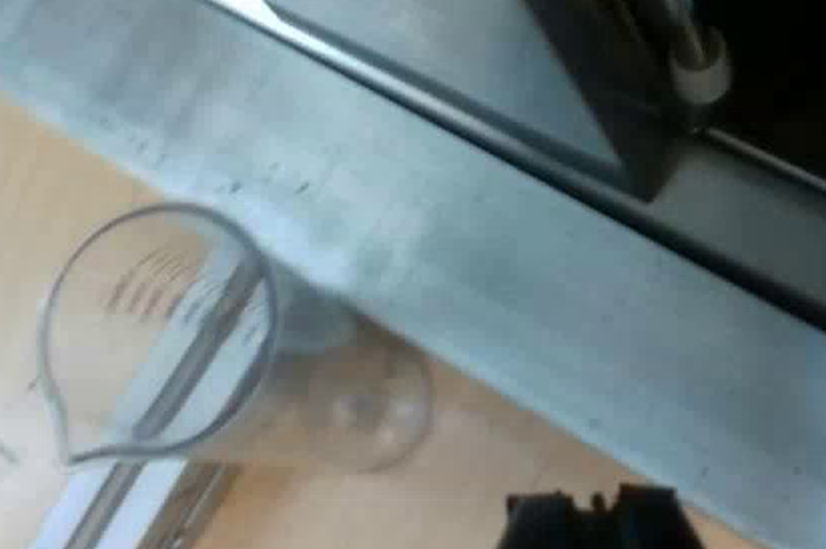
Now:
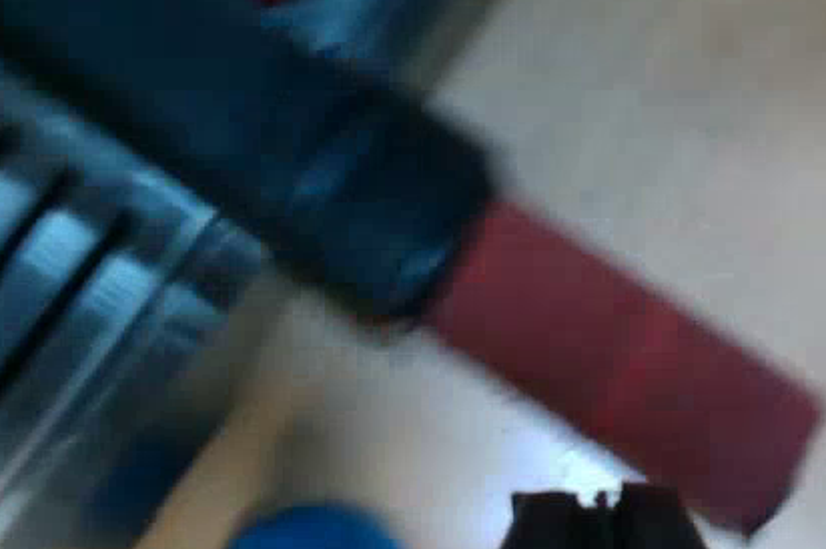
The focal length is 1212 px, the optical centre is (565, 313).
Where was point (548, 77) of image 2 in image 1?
out of view
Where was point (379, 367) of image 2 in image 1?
out of view
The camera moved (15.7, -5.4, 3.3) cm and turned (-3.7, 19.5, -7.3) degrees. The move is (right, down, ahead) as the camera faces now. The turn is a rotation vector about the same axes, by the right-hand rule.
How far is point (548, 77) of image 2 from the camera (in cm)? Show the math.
In image 1: out of view, so can't triangulate
Estimated depth ≈ 34.5 cm
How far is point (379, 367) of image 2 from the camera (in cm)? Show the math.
In image 1: out of view, so can't triangulate
Estimated depth ≈ 32.8 cm
